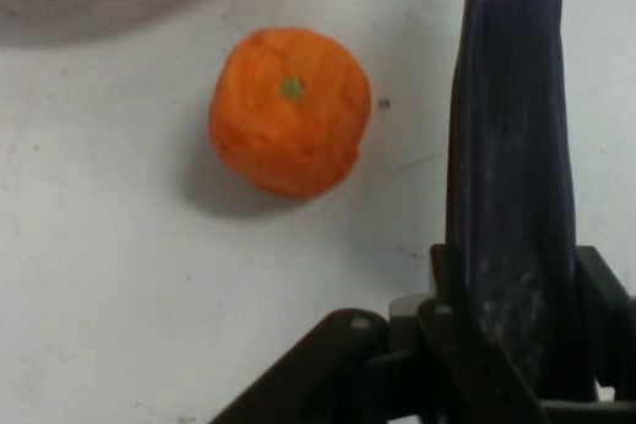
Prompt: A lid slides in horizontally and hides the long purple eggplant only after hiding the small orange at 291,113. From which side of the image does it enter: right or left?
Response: left

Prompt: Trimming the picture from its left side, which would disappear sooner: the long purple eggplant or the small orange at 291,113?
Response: the small orange

